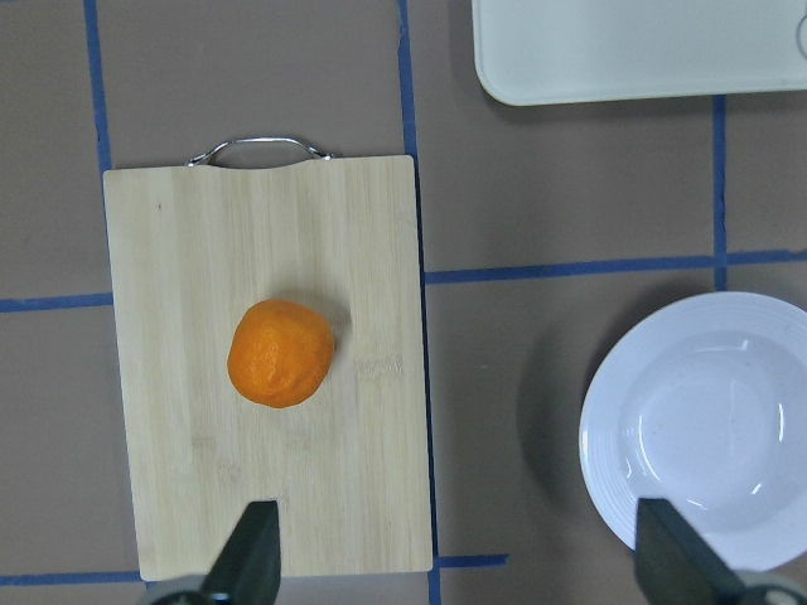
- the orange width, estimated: 7 centimeters
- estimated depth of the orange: 39 centimeters
